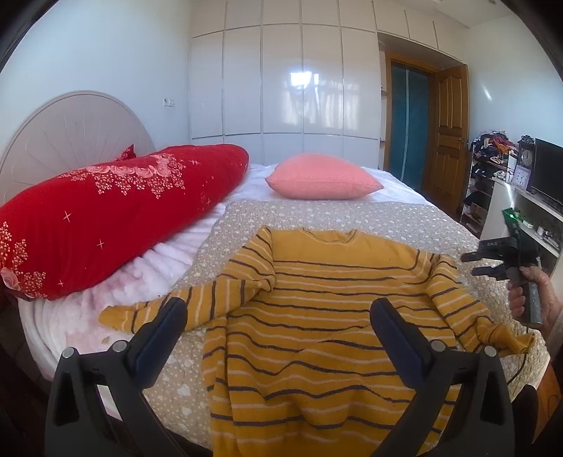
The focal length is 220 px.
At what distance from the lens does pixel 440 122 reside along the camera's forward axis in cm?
219.6

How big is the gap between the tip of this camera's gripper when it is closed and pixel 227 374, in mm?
149

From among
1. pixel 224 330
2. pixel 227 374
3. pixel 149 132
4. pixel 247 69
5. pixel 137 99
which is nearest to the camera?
pixel 227 374

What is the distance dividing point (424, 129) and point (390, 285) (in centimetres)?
360.9

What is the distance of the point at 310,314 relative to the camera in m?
0.311

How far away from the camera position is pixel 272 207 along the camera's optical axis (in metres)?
0.684

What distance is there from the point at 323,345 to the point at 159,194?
0.461m

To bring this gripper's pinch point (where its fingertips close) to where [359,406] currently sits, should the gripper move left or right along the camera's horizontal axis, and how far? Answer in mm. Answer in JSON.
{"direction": "right", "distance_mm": 83}

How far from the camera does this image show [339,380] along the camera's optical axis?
197 mm

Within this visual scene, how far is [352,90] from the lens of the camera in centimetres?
182.3

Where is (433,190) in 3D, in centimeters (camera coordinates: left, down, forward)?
(-236.3, -69.6, 264.4)

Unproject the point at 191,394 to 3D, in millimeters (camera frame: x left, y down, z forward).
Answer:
(104, 190, 191)

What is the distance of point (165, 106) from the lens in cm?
162.7

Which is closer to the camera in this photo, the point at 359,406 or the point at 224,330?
the point at 359,406

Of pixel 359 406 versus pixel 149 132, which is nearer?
pixel 359 406

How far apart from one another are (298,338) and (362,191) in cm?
61.9

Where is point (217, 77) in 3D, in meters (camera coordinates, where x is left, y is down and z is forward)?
(0.675, -1.752, 1.855)

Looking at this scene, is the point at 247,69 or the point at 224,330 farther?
the point at 247,69

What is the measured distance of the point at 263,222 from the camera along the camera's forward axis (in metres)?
0.618

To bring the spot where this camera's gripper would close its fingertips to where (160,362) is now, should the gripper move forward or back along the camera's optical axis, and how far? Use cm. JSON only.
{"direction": "back", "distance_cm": 6.2}

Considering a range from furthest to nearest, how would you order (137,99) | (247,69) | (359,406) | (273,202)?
(247,69), (137,99), (273,202), (359,406)

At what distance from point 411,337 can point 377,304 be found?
0.091ft

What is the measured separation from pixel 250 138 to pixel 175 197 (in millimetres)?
1942

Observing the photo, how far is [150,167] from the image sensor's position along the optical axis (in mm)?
458

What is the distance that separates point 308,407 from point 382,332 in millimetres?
150

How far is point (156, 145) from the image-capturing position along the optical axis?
1637 mm

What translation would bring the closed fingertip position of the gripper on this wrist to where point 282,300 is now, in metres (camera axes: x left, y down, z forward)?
(-0.007, 0.069, 0.207)
